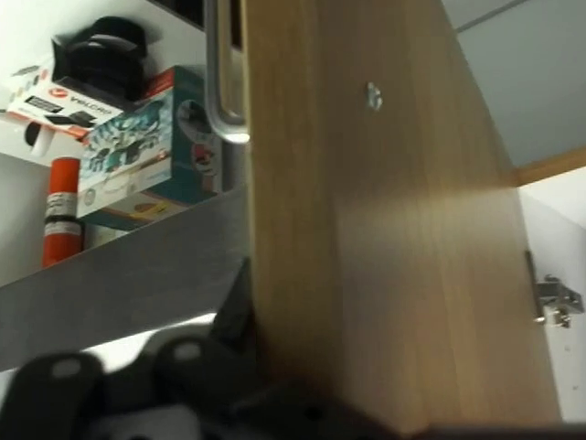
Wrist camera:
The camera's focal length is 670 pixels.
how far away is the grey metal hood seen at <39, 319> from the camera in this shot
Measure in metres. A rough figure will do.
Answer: That's 0.55 m.
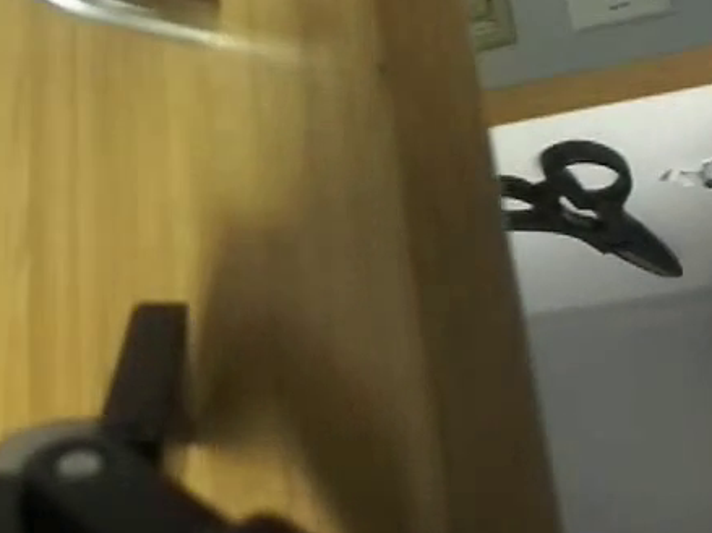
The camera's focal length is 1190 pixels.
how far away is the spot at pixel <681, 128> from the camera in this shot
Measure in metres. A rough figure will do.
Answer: That's 0.50 m.
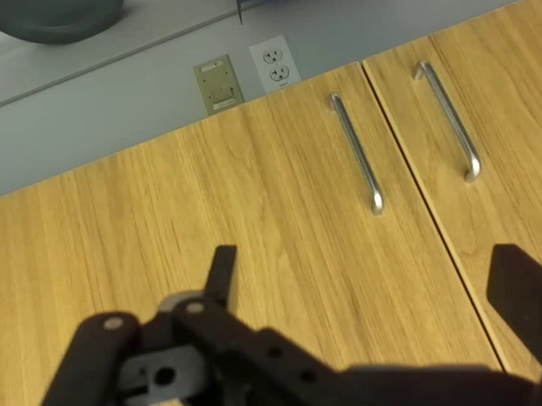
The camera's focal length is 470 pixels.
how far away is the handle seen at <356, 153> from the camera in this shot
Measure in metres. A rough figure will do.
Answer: That's 0.37 m.
